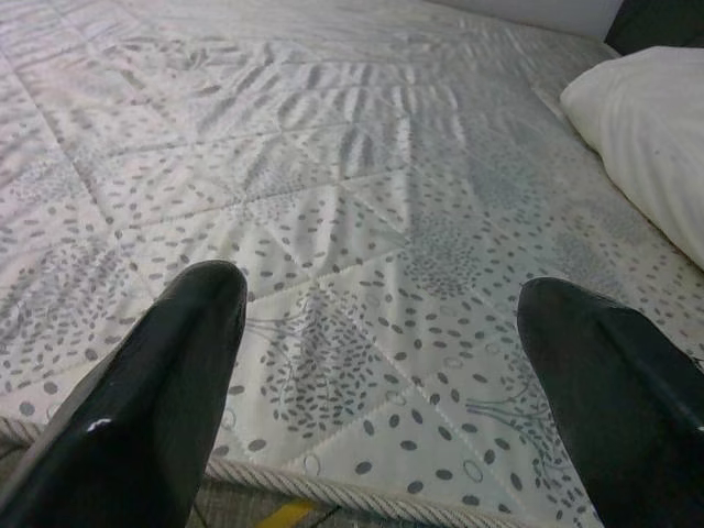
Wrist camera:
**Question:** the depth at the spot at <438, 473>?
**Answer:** From the viewpoint of this photo, the spot at <438, 473> is 22.5 cm away.

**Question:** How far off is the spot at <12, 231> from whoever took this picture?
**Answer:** The distance between the lens and the spot at <12, 231> is 29.0 cm.

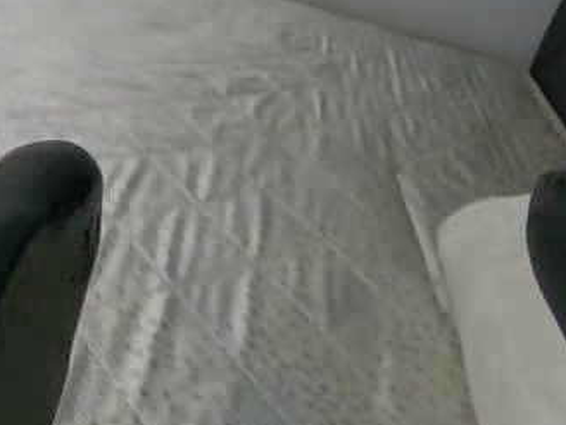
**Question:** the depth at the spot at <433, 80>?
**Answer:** From the viewpoint of this photo, the spot at <433, 80> is 115.3 cm away.

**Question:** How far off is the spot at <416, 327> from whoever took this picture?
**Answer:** The distance between the lens and the spot at <416, 327> is 67.1 cm.

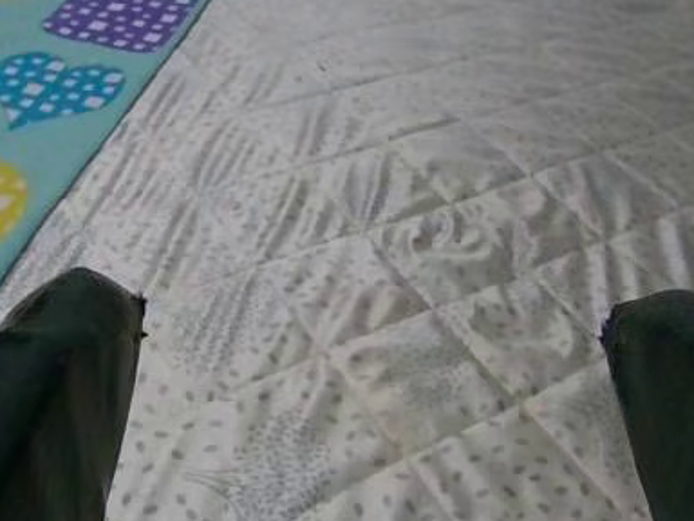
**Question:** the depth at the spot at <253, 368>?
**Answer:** From the viewpoint of this photo, the spot at <253, 368> is 48.6 cm away.

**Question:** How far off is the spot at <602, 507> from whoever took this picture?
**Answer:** The distance between the lens and the spot at <602, 507> is 44.9 cm.

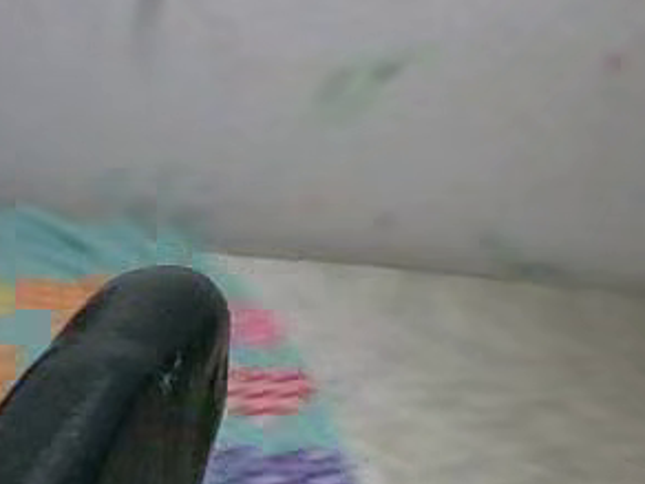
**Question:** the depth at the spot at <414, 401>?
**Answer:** From the viewpoint of this photo, the spot at <414, 401> is 100.1 cm away.

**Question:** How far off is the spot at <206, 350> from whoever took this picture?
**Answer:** The distance between the lens and the spot at <206, 350> is 9.3 cm.

